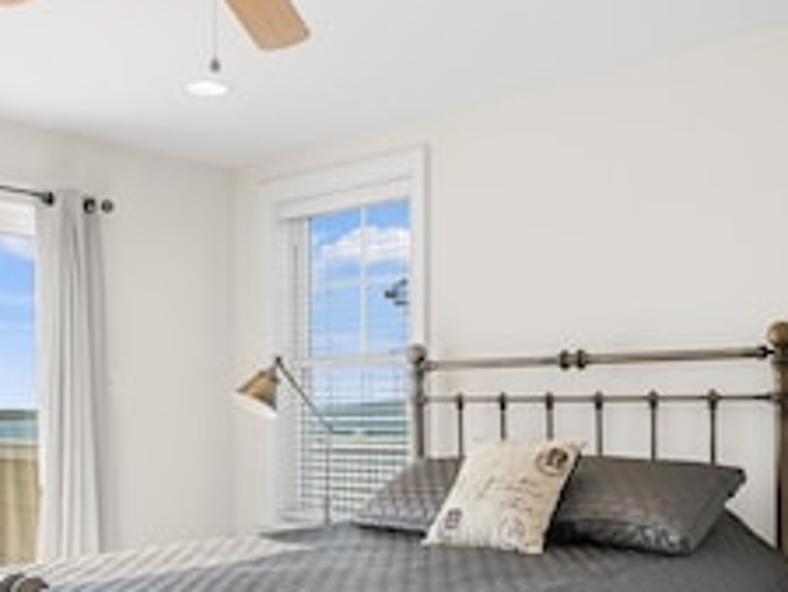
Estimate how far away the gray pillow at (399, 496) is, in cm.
338.8
